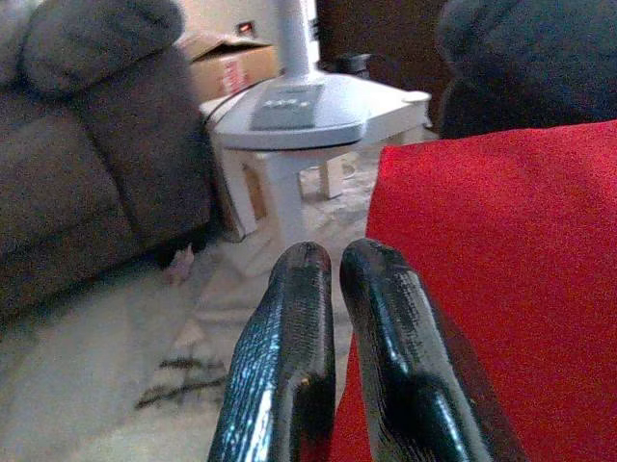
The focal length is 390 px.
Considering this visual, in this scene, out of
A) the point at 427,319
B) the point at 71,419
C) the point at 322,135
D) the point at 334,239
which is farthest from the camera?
the point at 334,239

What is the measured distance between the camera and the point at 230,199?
912mm

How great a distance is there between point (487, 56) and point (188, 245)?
779 mm

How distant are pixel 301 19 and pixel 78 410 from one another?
77.4cm

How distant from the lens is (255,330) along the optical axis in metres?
0.06

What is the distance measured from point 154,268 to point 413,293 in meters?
0.97

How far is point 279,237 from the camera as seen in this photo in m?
0.72

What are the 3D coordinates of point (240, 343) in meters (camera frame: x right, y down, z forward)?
(-0.012, 0.019, 0.065)

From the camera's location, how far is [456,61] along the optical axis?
35.2cm

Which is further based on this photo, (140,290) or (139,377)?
(140,290)

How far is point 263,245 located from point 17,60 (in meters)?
0.59

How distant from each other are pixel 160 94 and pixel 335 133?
1.334ft

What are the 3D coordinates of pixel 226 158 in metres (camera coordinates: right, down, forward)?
(-0.183, -0.158, 0.851)

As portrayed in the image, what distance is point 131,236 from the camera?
0.84 meters

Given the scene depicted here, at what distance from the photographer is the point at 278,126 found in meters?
0.58

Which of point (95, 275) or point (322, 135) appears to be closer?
point (322, 135)

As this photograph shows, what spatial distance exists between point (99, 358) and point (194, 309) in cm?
20.1

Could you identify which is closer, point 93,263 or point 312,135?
point 312,135

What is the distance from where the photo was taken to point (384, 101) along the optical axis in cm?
73.7

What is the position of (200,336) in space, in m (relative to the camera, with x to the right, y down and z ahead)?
(-0.220, 0.212, 0.782)

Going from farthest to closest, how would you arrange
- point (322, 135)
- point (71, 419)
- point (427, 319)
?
point (71, 419), point (322, 135), point (427, 319)

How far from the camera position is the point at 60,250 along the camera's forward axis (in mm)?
781

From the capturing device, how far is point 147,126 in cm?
77.7
